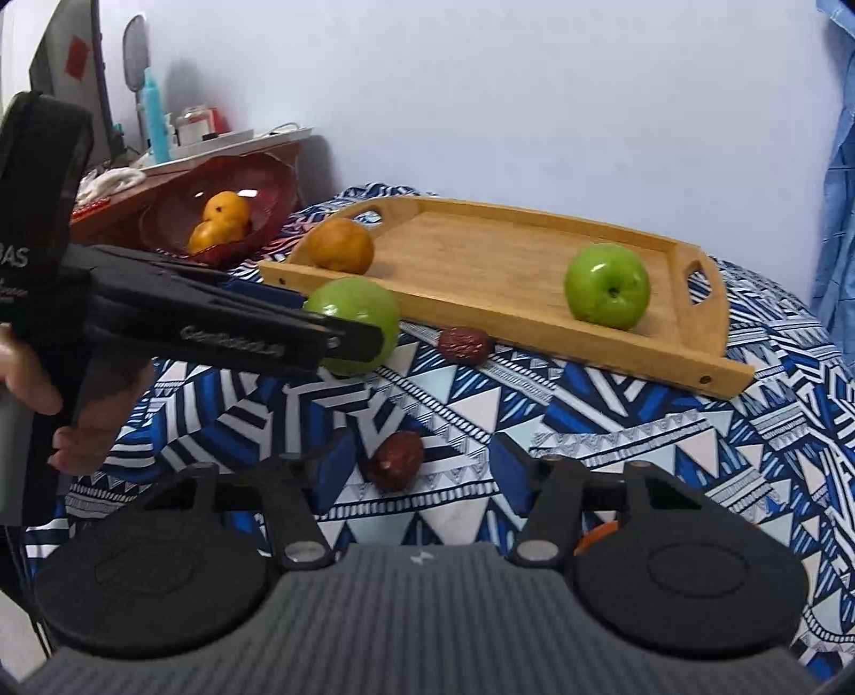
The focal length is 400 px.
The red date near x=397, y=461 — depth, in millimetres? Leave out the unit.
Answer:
165
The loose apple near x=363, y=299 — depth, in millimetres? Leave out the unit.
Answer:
213
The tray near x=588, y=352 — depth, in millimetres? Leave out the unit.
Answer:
221
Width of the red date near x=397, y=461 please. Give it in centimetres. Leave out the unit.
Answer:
2
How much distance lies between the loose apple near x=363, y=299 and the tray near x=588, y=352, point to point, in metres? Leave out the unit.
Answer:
0.13
